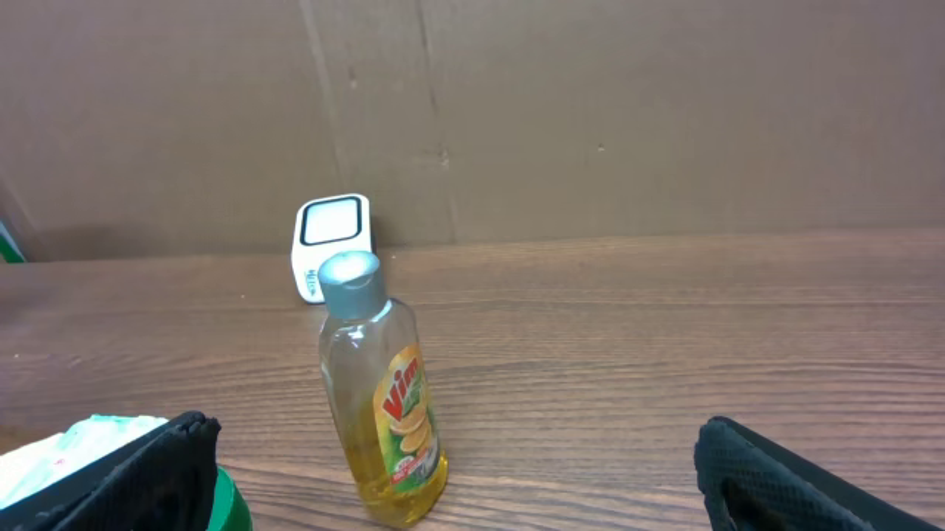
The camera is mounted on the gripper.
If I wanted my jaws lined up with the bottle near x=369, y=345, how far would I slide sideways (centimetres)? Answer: Left 5.0 centimetres.
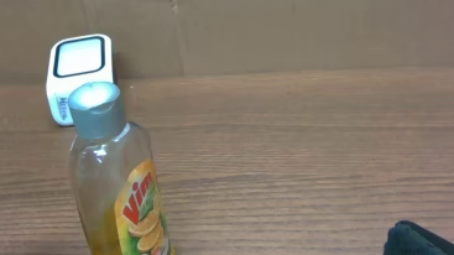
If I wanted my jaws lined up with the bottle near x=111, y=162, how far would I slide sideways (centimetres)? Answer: Left 5.0 centimetres.
